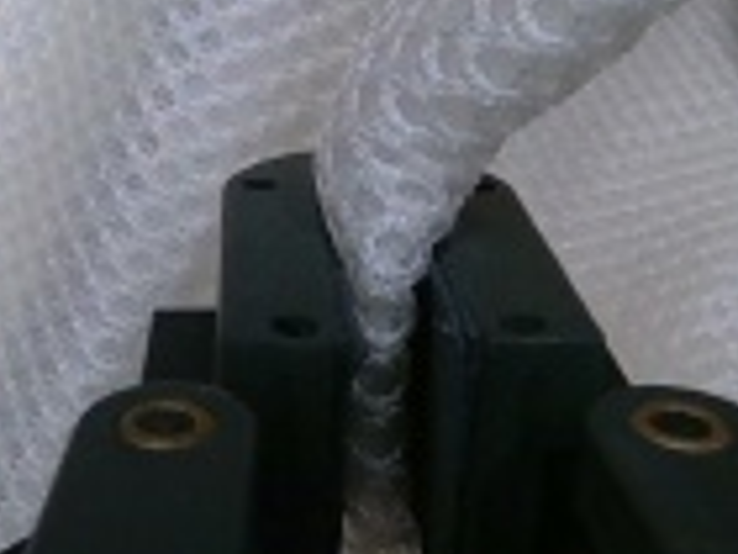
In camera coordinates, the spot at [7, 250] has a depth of 0.150m.
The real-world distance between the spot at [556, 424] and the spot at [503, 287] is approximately 0.011m.
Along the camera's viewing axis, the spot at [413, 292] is 0.092m out.
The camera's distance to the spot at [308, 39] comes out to 0.127m.
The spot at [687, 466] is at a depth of 0.070m.
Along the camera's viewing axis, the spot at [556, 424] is 0.080m out.
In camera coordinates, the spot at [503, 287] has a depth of 0.086m.
